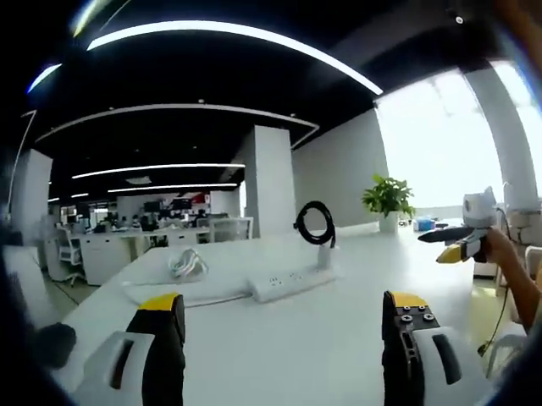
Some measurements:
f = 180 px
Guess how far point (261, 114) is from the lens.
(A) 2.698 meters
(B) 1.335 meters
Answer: A
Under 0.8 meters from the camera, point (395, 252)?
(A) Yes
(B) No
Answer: A
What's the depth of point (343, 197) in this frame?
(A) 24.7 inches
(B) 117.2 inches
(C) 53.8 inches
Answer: B
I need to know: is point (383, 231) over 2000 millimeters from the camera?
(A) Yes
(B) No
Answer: B
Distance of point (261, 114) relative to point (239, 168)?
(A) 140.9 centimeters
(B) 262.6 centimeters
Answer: B
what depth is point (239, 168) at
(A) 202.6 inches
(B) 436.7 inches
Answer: A
